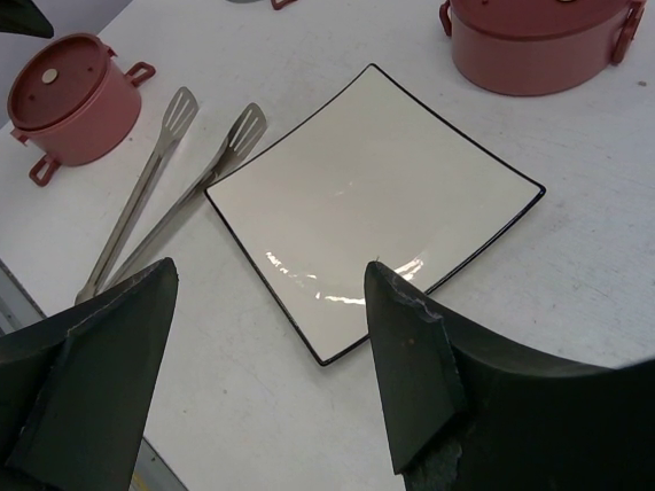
- I'm about to grab the square plate. How wide is it?
- 8.4 inches
- I'd like the distance from the camera to the square plate.
- 15.5 inches
